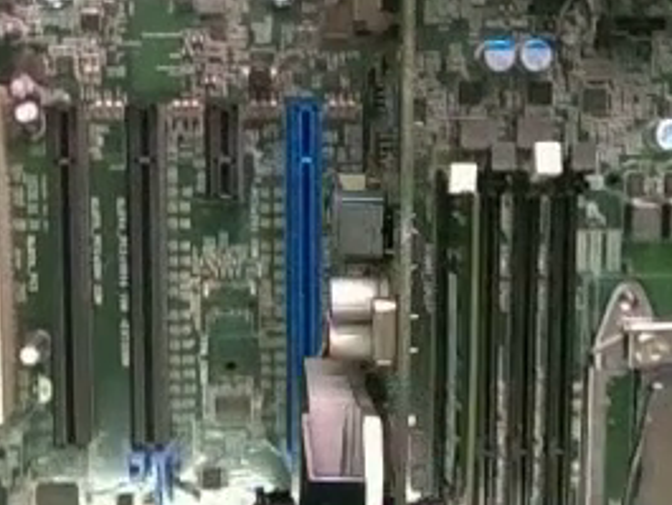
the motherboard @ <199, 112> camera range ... 26.0cm
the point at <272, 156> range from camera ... 26.2cm
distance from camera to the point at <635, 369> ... 27.5cm
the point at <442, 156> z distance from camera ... 26.7cm
